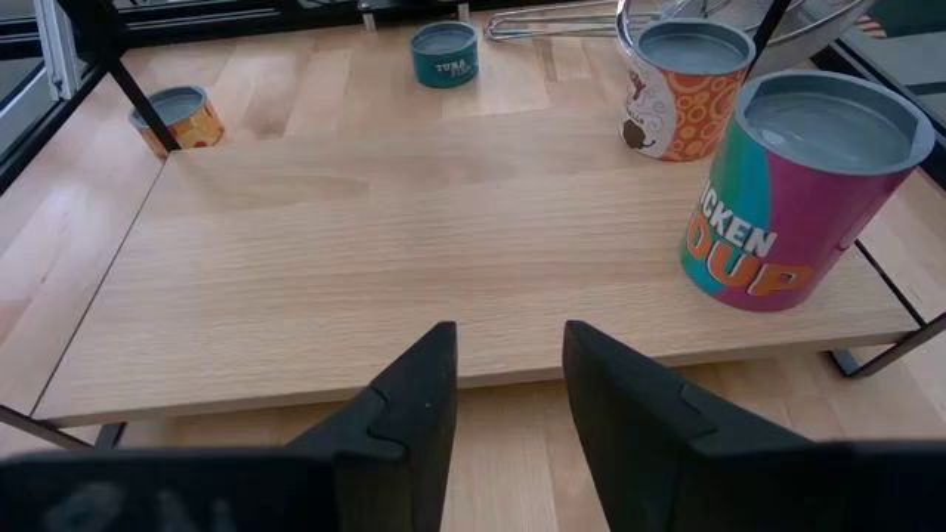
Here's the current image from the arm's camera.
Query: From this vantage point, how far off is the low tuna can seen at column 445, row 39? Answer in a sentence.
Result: The z-distance from the camera to the low tuna can seen at column 445, row 39 is 45.3 centimeters.
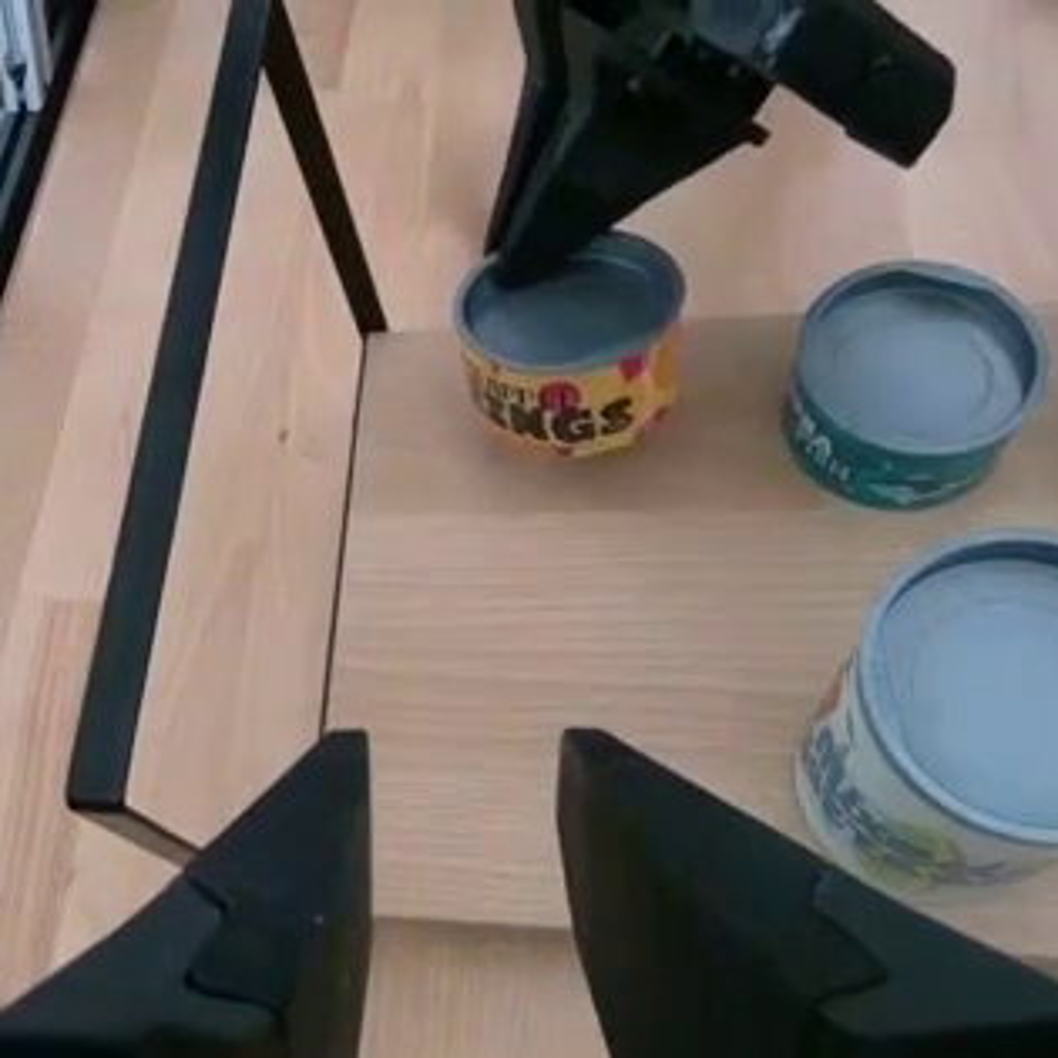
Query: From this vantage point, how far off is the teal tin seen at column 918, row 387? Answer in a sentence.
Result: The z-distance from the camera to the teal tin seen at column 918, row 387 is 30.6 centimeters.
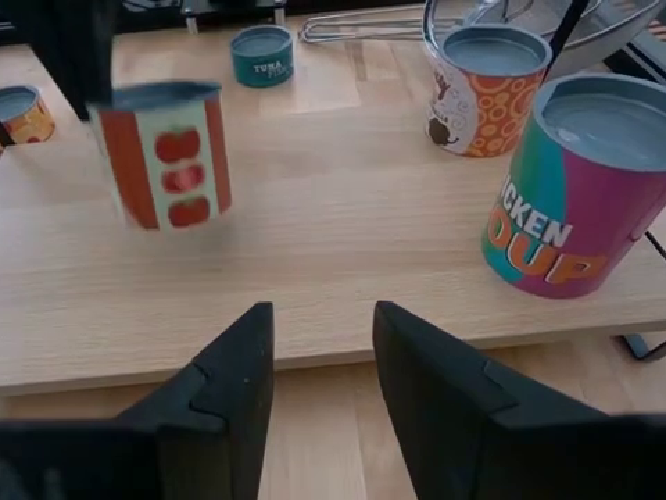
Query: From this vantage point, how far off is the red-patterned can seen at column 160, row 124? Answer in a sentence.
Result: The z-distance from the camera to the red-patterned can seen at column 160, row 124 is 19.6 centimeters.
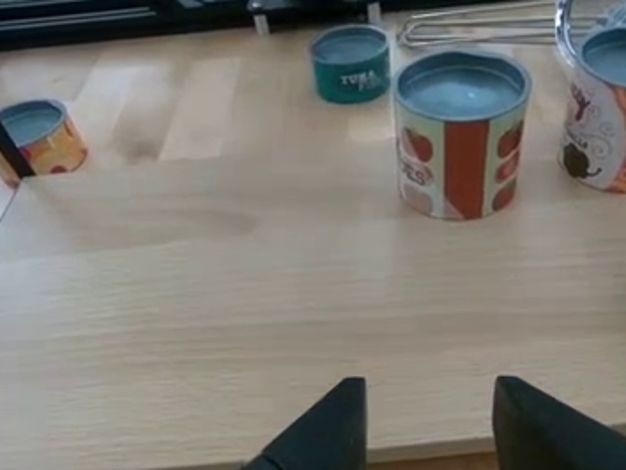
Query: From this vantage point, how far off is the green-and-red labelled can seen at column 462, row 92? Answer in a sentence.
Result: The z-distance from the camera to the green-and-red labelled can seen at column 462, row 92 is 27.9 centimeters.
